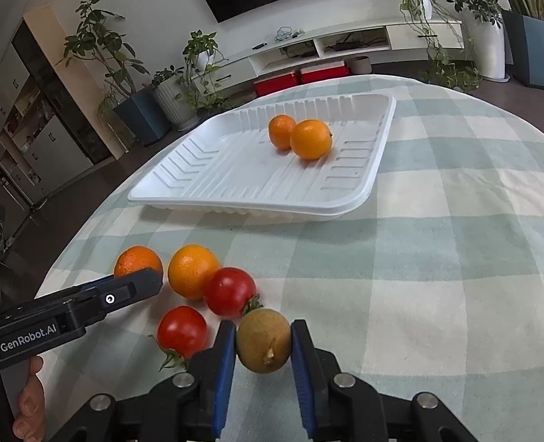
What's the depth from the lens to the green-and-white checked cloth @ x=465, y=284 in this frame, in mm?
123 mm or so.
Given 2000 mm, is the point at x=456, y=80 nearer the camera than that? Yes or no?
Yes.
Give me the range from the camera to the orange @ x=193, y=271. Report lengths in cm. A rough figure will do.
17 cm from the camera.
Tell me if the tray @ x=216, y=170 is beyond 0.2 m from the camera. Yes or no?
Yes.
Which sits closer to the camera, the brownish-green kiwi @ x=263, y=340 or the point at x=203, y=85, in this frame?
It's the brownish-green kiwi @ x=263, y=340.
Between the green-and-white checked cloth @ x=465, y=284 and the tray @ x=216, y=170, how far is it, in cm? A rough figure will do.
Just about 28 cm.
